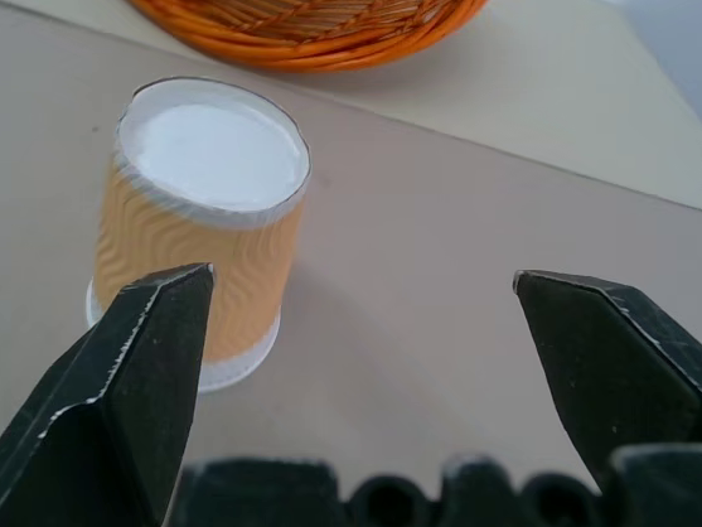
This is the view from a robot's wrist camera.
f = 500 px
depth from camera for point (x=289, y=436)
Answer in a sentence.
Along the camera's viewing axis, point (x=289, y=436) is 166 millimetres out.
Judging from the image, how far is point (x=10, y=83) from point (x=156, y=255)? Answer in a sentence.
Point (x=10, y=83) and point (x=156, y=255) sit about 155 millimetres from each other.
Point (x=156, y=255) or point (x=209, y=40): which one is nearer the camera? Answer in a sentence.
Of point (x=156, y=255) and point (x=209, y=40), the camera is closer to point (x=156, y=255).
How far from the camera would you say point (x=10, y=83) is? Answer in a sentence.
From the viewpoint of this photo, point (x=10, y=83) is 216 millimetres away.
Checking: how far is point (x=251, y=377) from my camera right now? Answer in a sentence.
The camera sees point (x=251, y=377) at a depth of 174 millimetres.
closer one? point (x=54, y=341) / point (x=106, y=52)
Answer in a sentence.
From the camera's viewpoint, the closer of point (x=54, y=341) and point (x=106, y=52) is point (x=54, y=341).
